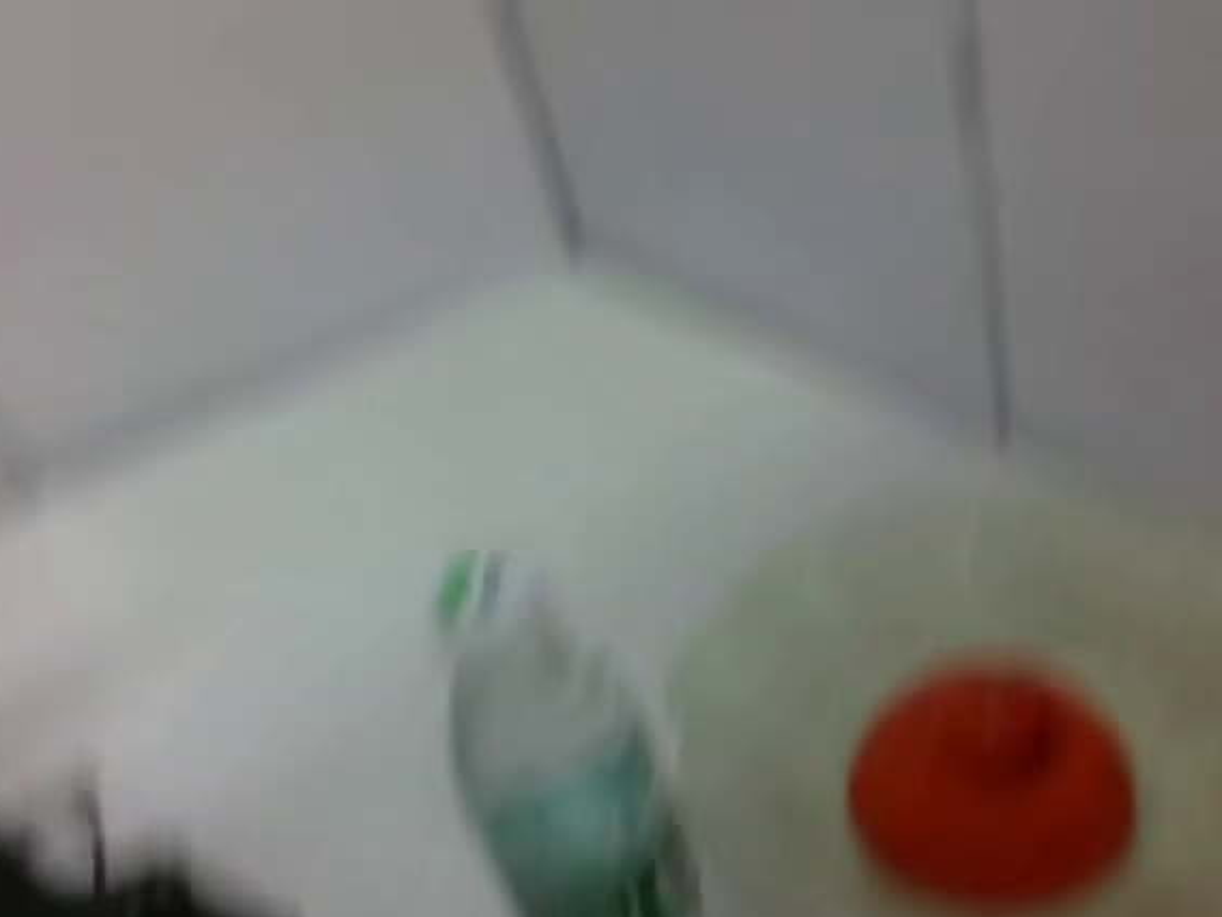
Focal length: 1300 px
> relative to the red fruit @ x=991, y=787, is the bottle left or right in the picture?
left
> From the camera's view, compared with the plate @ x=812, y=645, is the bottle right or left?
left
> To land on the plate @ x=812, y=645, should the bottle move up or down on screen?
up
